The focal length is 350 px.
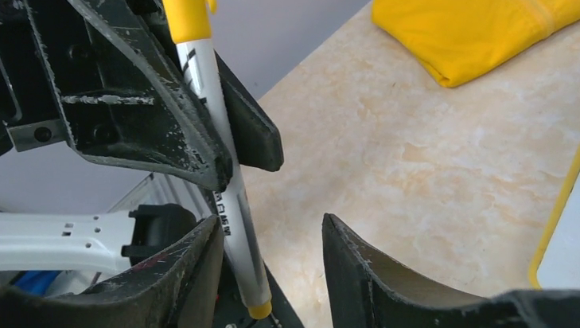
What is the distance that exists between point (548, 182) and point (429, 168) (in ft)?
0.39

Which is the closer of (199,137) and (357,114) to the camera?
(199,137)

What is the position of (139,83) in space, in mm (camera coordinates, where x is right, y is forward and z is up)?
(-51, 116, 27)

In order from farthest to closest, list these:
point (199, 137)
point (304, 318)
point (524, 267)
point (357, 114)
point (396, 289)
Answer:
1. point (357, 114)
2. point (304, 318)
3. point (524, 267)
4. point (199, 137)
5. point (396, 289)

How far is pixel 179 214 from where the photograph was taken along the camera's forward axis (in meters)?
0.40

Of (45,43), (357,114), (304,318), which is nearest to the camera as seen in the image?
(45,43)

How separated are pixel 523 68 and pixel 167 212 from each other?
0.47 metres

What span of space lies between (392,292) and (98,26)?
105 millimetres

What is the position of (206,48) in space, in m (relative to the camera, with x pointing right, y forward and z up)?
(-0.024, 0.097, 0.032)

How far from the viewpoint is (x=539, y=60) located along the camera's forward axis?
1.441 feet

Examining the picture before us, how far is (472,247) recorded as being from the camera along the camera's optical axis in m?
0.35

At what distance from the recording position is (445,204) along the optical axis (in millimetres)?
392

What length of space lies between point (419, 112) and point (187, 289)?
17.97 inches

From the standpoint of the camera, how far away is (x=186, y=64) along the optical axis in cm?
9.8

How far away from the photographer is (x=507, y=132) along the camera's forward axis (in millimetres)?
405

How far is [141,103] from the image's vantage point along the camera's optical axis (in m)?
0.12

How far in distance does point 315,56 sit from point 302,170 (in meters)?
0.27

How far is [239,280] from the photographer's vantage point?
121 millimetres

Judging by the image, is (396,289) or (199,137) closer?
(396,289)

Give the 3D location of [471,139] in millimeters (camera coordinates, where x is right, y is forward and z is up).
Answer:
(220, 422, 29)

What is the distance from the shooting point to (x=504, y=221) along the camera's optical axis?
0.35 metres

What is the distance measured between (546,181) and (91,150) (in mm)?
411

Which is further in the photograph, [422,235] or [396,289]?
[422,235]
